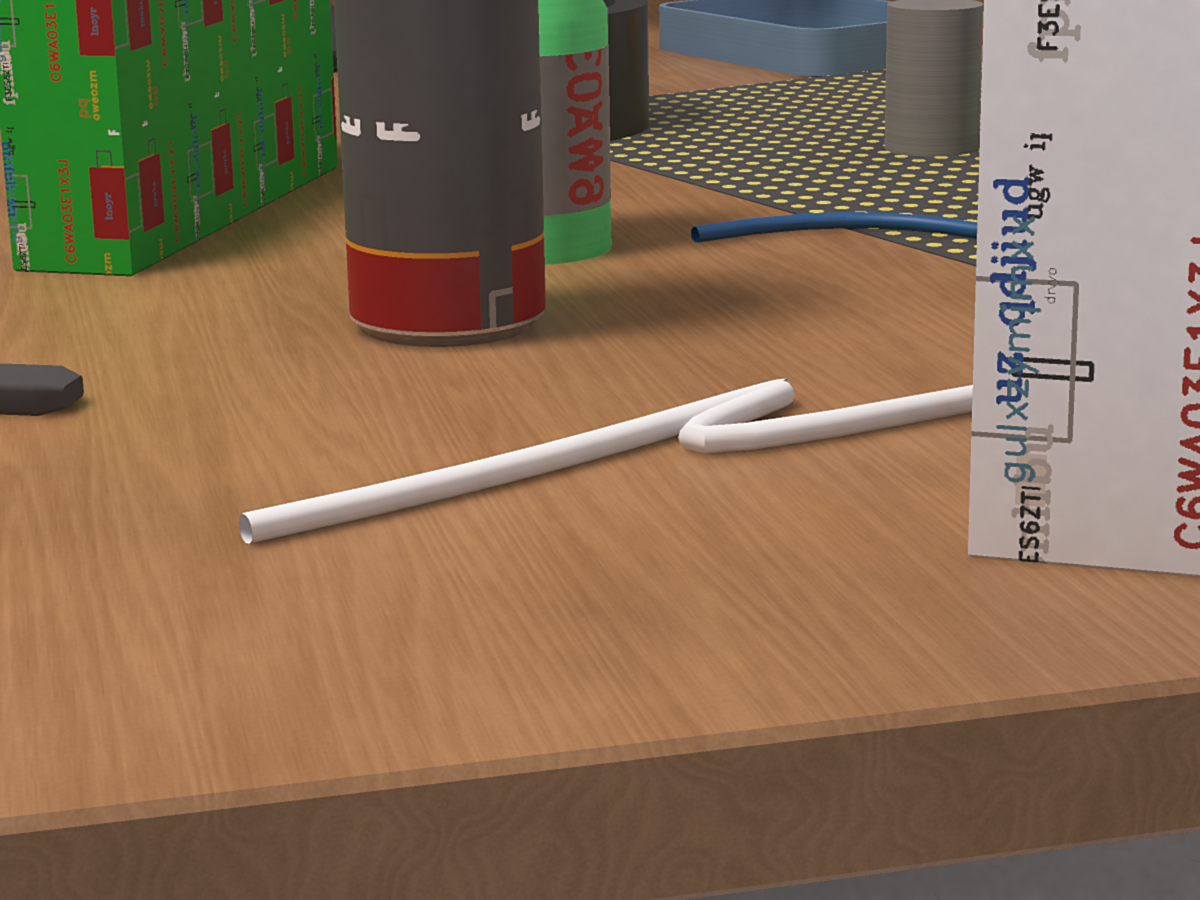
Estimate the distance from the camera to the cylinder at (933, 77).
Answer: Roughly 87.6 centimetres
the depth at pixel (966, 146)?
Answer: Roughly 88.7 centimetres
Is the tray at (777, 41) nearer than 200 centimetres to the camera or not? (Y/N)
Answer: Y
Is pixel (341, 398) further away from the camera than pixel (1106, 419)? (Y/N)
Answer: Y
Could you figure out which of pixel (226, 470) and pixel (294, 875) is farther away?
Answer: Pixel (226, 470)
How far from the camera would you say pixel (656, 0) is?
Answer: Roughly 134.5 centimetres
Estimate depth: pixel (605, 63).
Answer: Roughly 72.9 centimetres
